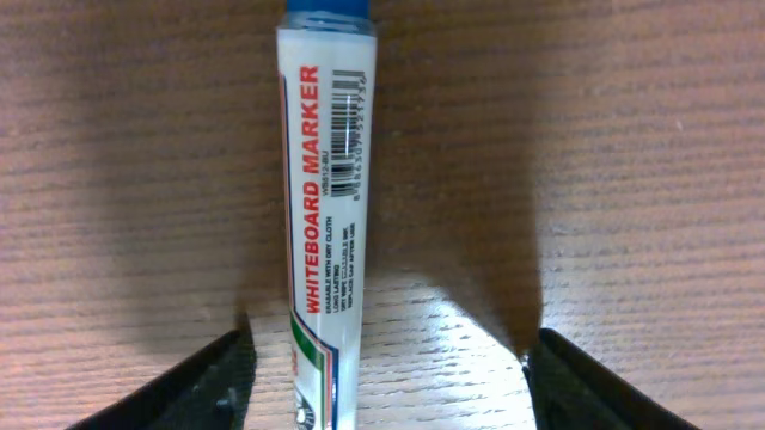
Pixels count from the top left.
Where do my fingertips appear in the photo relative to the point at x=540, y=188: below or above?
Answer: below
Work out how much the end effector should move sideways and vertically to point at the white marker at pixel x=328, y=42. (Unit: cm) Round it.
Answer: 1 centimetre left, 7 centimetres up
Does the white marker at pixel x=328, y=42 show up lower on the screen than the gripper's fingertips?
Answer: no
